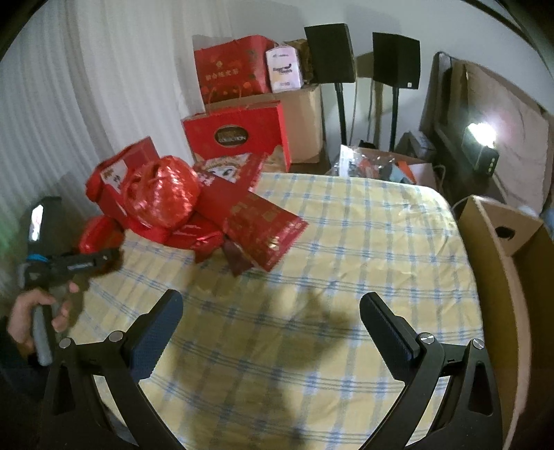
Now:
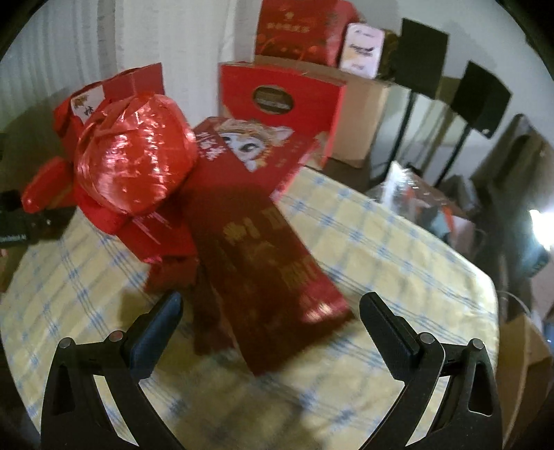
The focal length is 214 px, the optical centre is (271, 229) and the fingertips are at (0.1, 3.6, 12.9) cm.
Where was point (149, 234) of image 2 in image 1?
[187, 234]
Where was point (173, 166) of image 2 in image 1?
[191, 192]
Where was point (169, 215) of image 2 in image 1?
[196, 221]
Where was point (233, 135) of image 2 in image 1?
[215, 169]
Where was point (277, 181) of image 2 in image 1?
[249, 182]
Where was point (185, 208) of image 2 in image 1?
[204, 213]
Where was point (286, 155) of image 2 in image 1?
[250, 167]
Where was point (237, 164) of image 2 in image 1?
[225, 182]
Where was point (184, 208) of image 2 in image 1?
[203, 213]
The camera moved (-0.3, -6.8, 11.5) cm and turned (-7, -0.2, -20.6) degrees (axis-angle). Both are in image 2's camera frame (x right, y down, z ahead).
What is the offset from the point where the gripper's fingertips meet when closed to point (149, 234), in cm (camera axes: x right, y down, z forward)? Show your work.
In image 1: (187, 234)
Lens distortion: too large to triangulate
Estimated depth ≈ 14.7 cm
Right of the camera ≈ -9.5 cm
Down from the camera ≈ 0.4 cm
Offset = (right, down, depth) - fingertips = (-9.5, 0.4, 14.7) - (0.1, 3.6, 12.9) = (-9.6, -3.2, 1.8) cm
If I closed now, would that point be between the fingertips? no
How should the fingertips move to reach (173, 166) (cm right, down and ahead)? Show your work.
In image 1: (191, 192)
Lens distortion: too large to triangulate
Estimated depth ≈ 13.7 cm
Right of the camera ≈ -7.0 cm
Down from the camera ≈ -4.5 cm
Offset = (right, down, depth) - fingertips = (-7.0, -4.5, 13.7) - (0.1, 3.6, 12.9) = (-7.1, -8.1, 0.8) cm
If I closed now, would that point be between the fingertips? no
